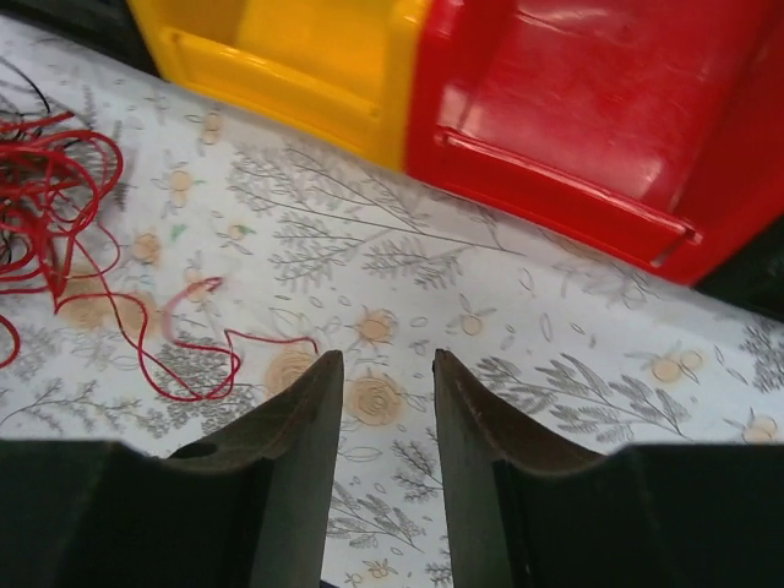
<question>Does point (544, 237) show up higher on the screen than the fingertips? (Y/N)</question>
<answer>Y</answer>
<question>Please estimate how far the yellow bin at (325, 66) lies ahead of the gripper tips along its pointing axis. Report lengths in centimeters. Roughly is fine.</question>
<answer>approx. 15 cm</answer>
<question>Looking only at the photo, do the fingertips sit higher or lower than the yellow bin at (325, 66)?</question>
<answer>lower</answer>
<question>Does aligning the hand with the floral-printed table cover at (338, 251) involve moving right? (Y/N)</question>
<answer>N</answer>
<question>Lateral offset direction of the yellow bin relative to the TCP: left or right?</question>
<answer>left</answer>
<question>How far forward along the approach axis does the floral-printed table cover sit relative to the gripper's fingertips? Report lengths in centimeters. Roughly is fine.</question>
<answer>approx. 9 cm</answer>
